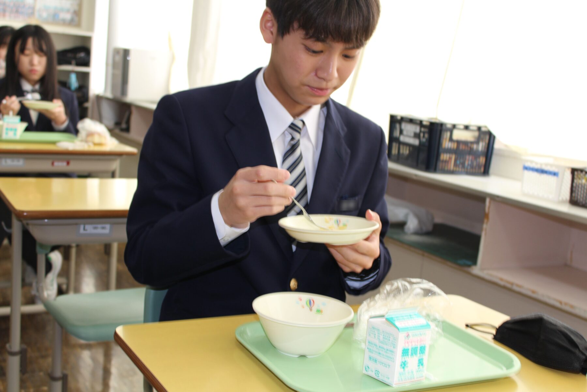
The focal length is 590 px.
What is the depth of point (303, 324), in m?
0.955
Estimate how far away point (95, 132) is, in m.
3.430
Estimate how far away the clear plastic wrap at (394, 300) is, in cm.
116.4
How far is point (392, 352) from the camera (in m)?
0.897
